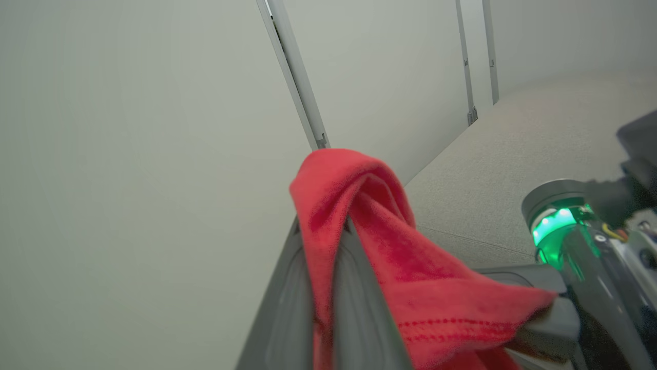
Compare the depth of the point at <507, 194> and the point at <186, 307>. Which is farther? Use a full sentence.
Looking at the point at <507, 194> and the point at <186, 307>, the one further back is the point at <186, 307>.
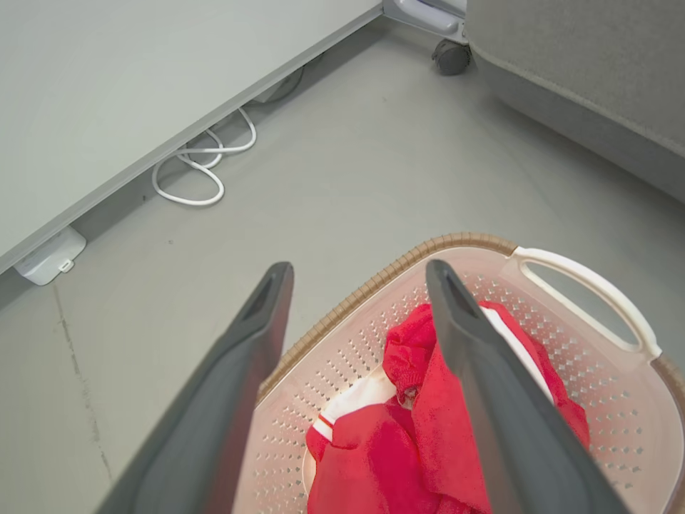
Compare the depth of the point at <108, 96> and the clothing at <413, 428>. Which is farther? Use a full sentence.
Looking at the point at <108, 96> and the clothing at <413, 428>, the one further back is the point at <108, 96>.
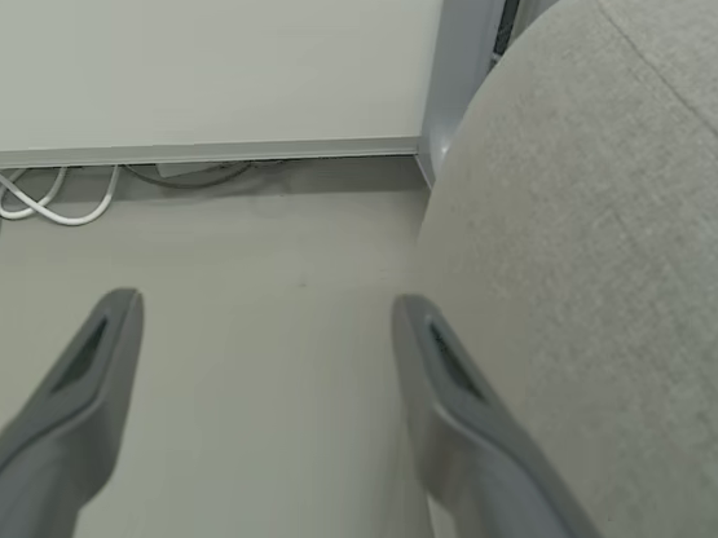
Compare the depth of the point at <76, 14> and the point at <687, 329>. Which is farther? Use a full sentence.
Looking at the point at <76, 14> and the point at <687, 329>, the one further back is the point at <76, 14>.
